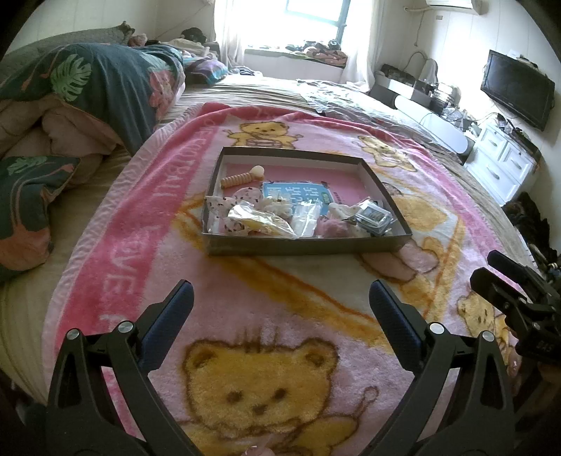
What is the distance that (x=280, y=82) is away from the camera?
1.241 m

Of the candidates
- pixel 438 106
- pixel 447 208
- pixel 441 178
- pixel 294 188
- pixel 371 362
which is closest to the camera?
pixel 371 362

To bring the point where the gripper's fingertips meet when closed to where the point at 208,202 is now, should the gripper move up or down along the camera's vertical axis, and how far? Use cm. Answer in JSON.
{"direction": "up", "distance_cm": 6.3}

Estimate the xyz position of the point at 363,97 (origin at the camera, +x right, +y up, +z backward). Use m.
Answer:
(0.626, 0.951, -1.341)

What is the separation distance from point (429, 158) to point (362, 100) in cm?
83.5

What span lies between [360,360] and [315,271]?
123 mm

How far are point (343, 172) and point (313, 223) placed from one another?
209mm

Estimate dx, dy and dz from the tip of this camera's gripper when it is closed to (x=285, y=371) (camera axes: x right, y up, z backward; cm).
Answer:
(0.6, -10.5, -3.9)

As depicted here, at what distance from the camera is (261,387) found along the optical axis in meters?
0.155

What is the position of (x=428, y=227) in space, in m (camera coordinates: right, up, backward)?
(0.301, -0.008, -0.363)

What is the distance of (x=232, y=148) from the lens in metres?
0.392

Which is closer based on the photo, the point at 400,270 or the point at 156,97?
the point at 400,270

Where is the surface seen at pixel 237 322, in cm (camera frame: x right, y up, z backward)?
(-4.3, -10.0, -20.2)

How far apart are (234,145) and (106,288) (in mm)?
396

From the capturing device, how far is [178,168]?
0.386 metres

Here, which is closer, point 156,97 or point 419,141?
point 156,97

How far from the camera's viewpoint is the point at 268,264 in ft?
0.861

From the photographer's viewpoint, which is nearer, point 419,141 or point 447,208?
point 447,208

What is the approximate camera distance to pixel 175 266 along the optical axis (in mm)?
240

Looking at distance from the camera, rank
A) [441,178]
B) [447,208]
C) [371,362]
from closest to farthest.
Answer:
[371,362] < [447,208] < [441,178]

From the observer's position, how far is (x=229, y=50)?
185.3 centimetres

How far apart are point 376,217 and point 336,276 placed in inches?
3.73

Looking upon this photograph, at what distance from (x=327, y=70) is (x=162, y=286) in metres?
2.982

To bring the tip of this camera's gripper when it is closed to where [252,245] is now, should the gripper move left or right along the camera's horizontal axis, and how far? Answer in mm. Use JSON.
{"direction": "left", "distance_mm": 32}

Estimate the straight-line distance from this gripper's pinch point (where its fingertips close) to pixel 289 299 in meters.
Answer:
0.113

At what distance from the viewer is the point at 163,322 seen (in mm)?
74

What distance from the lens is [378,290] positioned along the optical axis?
97 millimetres
